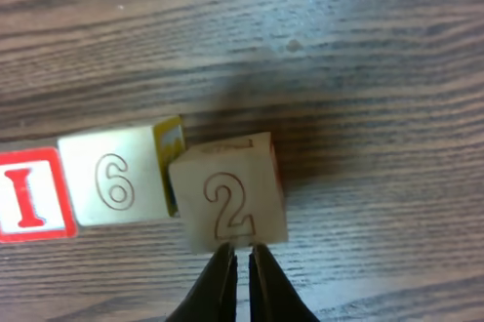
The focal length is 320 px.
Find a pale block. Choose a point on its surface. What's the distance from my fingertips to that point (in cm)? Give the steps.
Where the fingertips would meet: at (240, 261), depth ≈ 9.5 cm
Pale block: at (225, 181), depth ≈ 9.0 cm
Forward = object depth − fingertip depth = 9.0 − 9.5 = -0.5 cm
Right of the fingertips ≈ -0.4 cm
Down from the fingertips ≈ -2.5 cm
Straight-line distance = √(forward² + right² + down²) = √((-0.5)² + (-0.4)² + (-2.5)²) = 2.6 cm
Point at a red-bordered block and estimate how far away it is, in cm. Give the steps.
Location: (21, 176)
Opposite edges: (14, 151), (36, 239)
Size in the image = √((36 − 14)² + (239 − 151)²) = 91 px
Physical size ≈ 2.9 cm
Depth = focal length × physical size / size in the image = 320 × 2.9 / 91 = 10.2 cm
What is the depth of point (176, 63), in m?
0.12
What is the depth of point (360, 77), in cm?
11.0
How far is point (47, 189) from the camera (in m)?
0.10
